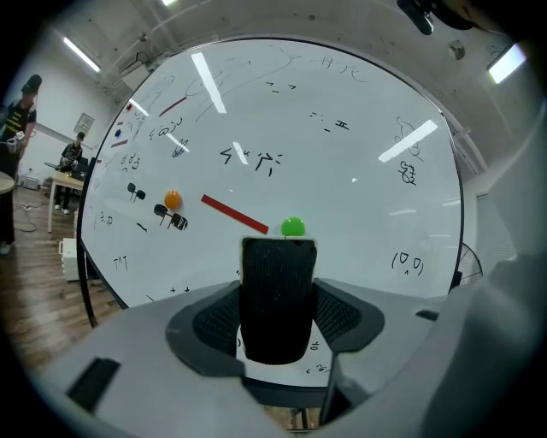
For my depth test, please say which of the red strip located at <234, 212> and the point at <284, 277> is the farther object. The red strip located at <234, 212>.
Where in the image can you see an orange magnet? <172, 198>
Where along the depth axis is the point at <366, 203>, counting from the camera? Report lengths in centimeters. 16.4 cm.
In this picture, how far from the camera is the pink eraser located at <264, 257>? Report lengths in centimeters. I'd need a view that shows the pink eraser, and this one doesn't.
